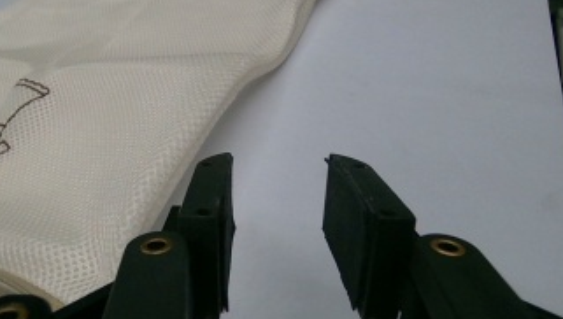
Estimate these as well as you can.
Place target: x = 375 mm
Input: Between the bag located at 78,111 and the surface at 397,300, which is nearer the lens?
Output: the surface at 397,300
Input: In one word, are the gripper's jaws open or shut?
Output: Open
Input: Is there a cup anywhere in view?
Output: No, there is no cup in view.
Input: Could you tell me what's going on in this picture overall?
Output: A white mesh item, which looks like a fabric bag with some dark stitching on it, lies on a plain pale surface at the left. Two black gripper fingers reach in from the bottom with a gap between them. The rest of the surface is mostly bare, with just a sliver of something dark at the upper right edge.
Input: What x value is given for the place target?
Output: 375 mm
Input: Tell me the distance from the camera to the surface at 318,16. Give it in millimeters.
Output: roughly 352 mm
